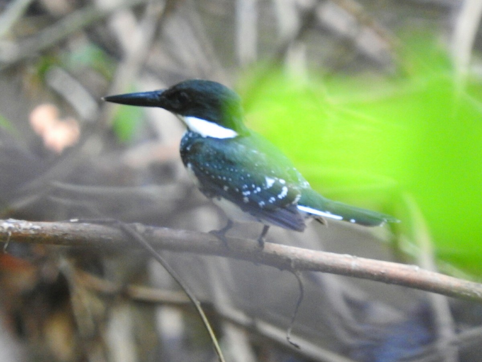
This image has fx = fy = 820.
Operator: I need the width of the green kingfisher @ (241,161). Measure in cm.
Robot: Roughly 6.5 cm.
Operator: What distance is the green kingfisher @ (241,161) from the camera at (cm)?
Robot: Roughly 51.1 cm.
